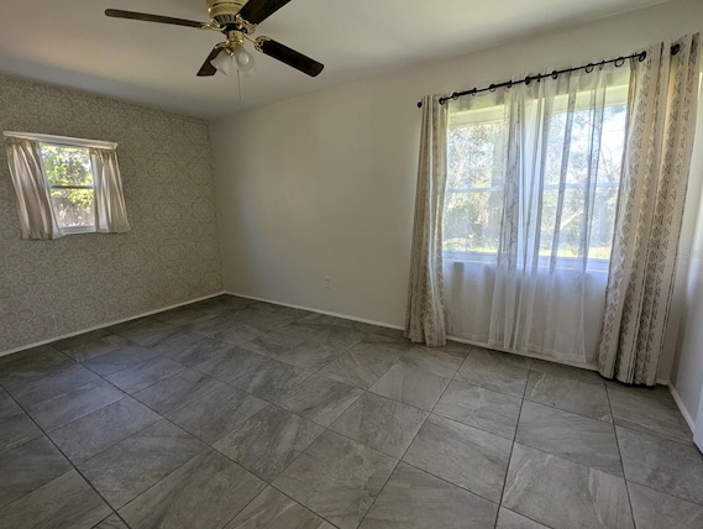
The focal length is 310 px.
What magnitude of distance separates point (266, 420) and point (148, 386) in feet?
3.47

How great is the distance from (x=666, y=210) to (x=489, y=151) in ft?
3.78

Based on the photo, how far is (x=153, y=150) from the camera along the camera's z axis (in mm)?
3658

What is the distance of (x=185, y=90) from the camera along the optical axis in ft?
9.97

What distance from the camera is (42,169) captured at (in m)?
2.75

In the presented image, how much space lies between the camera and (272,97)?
11.1 feet

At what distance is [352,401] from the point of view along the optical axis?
2134 millimetres

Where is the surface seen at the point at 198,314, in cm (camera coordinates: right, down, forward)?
(-192, 62, 380)

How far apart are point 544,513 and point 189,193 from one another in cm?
455

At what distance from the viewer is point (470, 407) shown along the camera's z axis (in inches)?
81.8

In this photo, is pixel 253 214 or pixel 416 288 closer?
pixel 416 288

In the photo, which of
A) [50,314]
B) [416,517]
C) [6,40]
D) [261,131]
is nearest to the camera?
[416,517]

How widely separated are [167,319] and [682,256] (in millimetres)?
4664

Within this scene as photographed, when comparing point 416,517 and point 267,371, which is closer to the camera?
point 416,517

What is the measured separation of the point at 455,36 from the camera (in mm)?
2244

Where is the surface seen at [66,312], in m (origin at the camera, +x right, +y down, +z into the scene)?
(-2.97, 0.49, 3.08)

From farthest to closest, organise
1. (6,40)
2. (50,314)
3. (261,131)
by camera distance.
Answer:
(261,131) → (50,314) → (6,40)

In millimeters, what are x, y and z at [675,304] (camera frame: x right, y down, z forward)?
(2130, 258, 2179)

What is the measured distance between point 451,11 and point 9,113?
3.75 metres

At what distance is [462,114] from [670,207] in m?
1.51

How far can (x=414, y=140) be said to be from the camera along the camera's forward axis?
2.87 meters

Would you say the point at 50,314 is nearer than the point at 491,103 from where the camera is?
No

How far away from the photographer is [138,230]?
3608 millimetres
